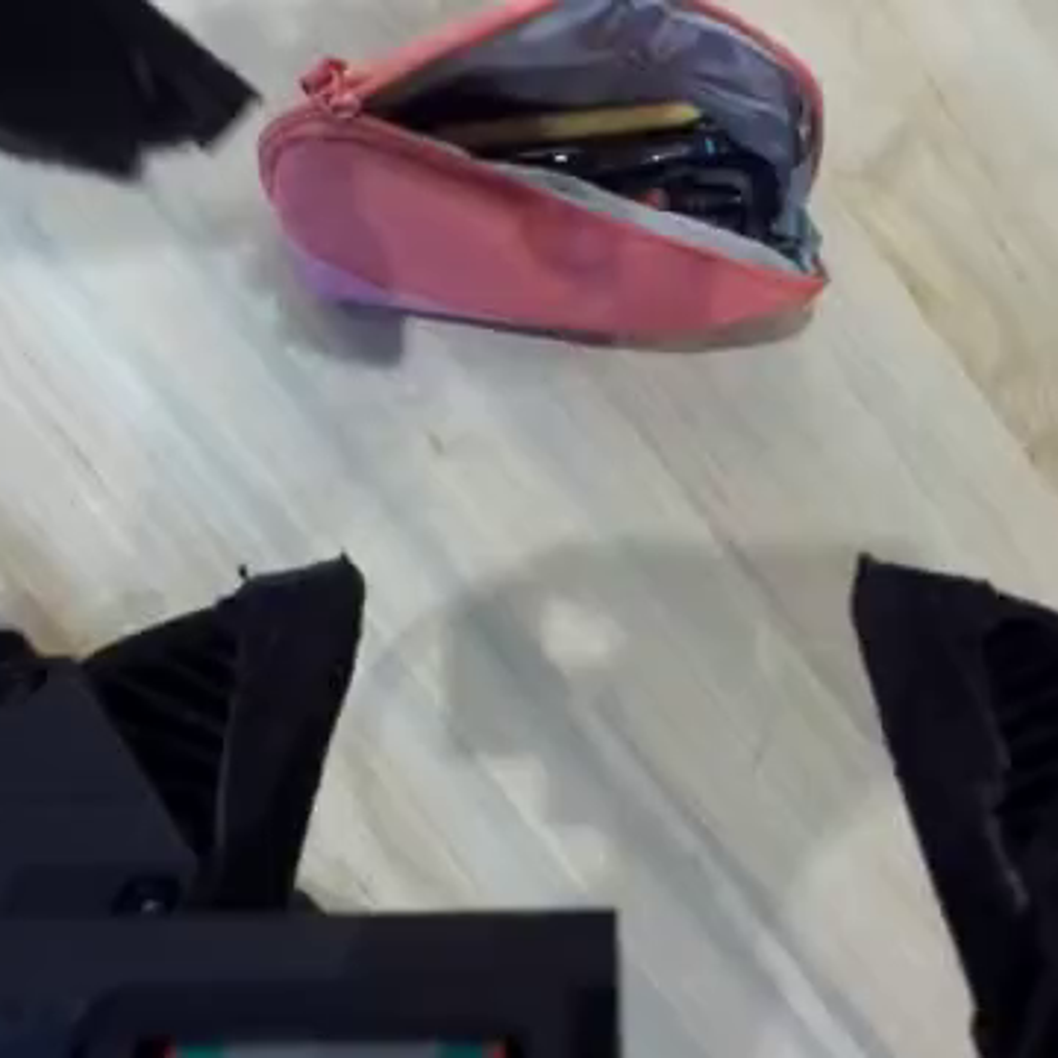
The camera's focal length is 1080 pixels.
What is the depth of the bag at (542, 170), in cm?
42.8
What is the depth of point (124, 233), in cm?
47.3
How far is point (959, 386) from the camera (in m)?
0.49
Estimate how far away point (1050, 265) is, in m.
0.49
